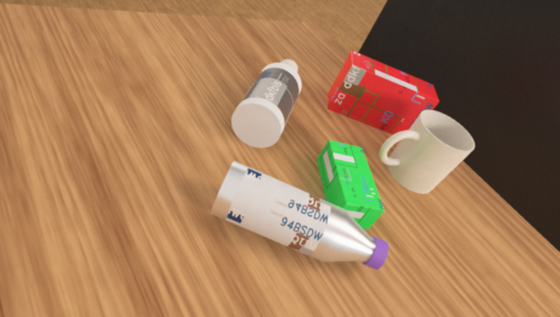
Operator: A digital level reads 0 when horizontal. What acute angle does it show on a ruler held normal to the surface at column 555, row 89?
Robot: 0°
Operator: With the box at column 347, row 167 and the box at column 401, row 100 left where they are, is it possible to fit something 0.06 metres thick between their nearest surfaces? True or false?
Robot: True
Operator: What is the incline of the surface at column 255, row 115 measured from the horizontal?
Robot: 90°
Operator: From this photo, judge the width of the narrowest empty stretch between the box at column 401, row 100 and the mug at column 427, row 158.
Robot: 0.04 metres
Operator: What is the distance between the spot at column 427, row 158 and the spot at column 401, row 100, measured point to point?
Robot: 0.12 metres
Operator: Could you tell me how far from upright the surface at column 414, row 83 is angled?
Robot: 90°
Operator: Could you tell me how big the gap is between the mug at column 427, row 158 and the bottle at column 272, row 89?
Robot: 0.13 metres
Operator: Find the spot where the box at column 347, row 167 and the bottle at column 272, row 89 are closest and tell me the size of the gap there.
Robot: 0.06 metres
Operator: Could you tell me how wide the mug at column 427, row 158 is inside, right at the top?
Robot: 0.08 metres
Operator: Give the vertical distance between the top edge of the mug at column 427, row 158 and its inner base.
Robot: 0.08 metres
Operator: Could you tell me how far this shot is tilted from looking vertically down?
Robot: 50°
